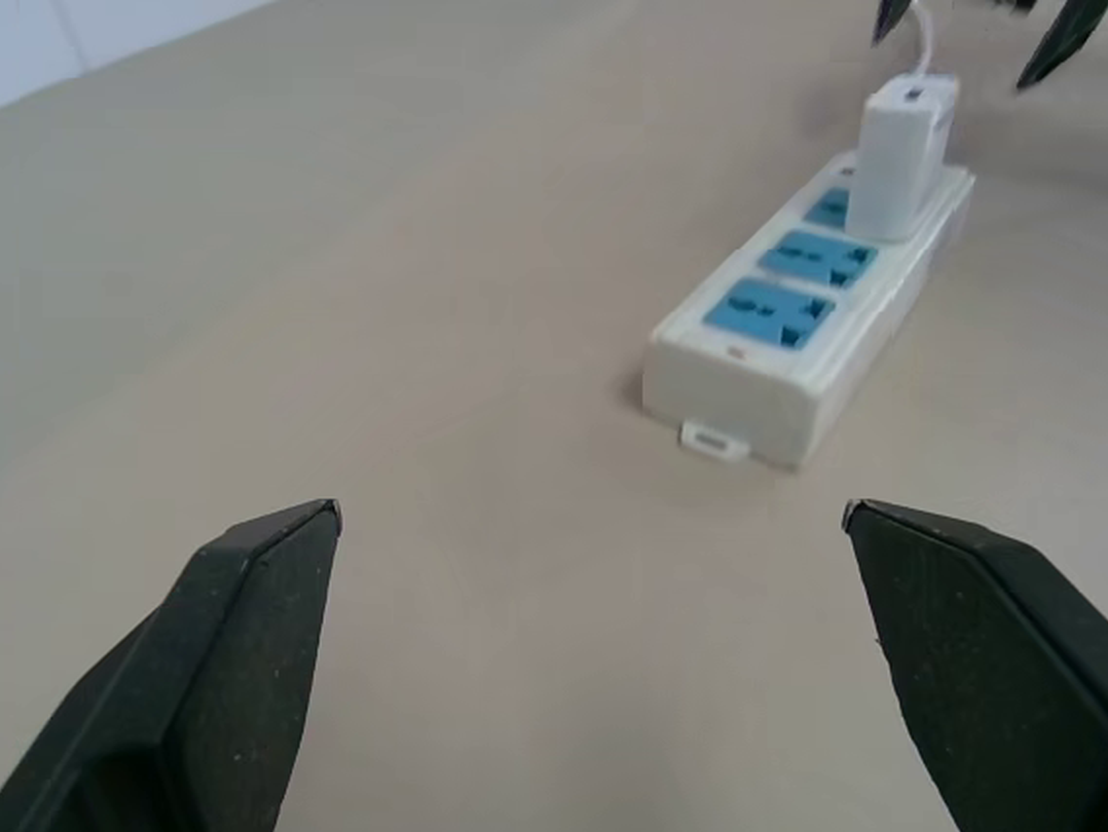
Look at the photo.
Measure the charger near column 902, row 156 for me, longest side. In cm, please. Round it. 6
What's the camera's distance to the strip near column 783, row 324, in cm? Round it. 25
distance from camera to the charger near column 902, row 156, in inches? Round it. 11
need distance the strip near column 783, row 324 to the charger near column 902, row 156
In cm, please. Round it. 8
